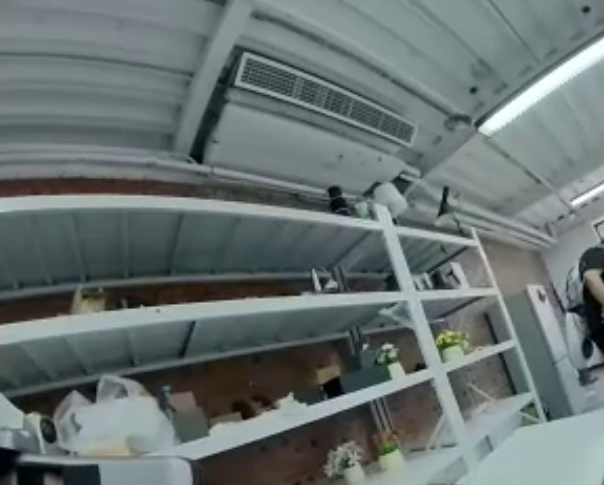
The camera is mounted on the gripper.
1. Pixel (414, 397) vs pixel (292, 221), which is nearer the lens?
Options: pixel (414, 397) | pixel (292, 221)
pixel (292, 221)
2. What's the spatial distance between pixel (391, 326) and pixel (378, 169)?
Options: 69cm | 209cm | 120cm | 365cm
120cm
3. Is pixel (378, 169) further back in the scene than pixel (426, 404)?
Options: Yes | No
Yes
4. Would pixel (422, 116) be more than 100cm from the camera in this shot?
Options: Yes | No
Yes
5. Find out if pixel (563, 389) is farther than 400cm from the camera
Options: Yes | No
No
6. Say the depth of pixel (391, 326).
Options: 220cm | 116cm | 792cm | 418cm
220cm
